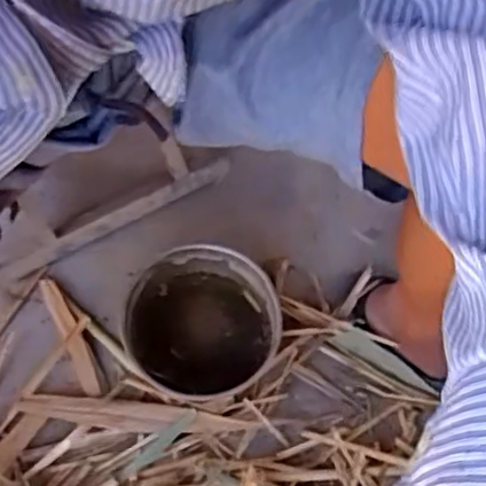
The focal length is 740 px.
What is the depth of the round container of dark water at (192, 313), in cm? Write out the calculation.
Edges: (122, 324), (283, 323)
True size ≈ 17.1 cm
Size in pixels = √((283 - 122)² + (324 - 323)²) = 161 px
Depth = focal length · true size / size in pixels = 740 · 17.1 / 161 = 78.6 cm
